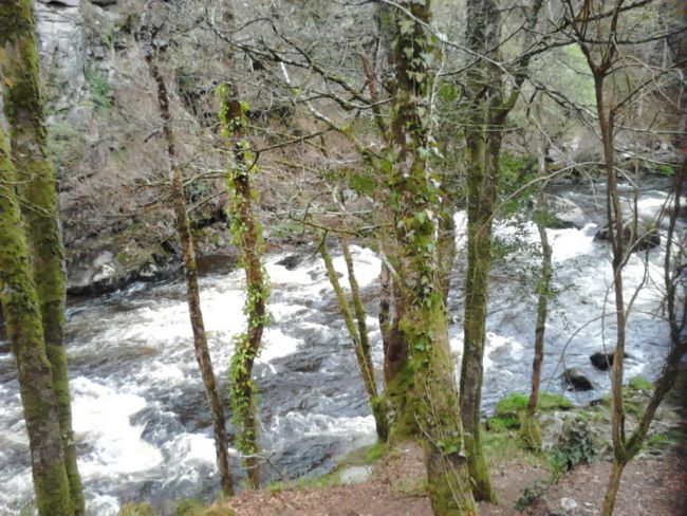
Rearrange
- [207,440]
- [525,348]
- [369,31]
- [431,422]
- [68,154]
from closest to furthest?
[431,422] < [369,31] < [207,440] < [525,348] < [68,154]

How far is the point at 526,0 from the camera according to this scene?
603cm

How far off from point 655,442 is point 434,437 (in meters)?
4.96

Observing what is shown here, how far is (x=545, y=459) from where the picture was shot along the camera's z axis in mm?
8016

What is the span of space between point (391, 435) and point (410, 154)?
611cm

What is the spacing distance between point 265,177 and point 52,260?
3732mm

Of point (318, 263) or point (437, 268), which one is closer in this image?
point (437, 268)

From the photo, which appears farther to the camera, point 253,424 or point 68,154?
point 68,154

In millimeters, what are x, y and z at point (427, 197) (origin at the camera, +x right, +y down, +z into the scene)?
(579, -419, 3500)

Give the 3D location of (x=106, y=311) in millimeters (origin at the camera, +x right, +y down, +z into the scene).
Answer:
(-7453, 1677, 15953)

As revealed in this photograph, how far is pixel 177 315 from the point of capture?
50.0 feet

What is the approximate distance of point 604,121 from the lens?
2.80m

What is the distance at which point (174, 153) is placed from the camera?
6.75 metres

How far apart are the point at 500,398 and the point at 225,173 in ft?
26.1

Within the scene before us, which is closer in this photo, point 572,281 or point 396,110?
point 396,110

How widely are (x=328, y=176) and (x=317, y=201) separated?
217cm

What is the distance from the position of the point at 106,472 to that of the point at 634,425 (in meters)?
9.25

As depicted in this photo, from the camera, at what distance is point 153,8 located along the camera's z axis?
266 inches

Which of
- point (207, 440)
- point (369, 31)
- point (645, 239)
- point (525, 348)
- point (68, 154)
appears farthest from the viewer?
point (68, 154)

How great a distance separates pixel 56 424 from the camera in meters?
4.57

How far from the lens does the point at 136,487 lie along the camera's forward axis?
855cm

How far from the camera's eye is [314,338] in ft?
45.2

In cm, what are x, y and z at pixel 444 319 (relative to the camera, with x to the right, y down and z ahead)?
(73, 45, 367)
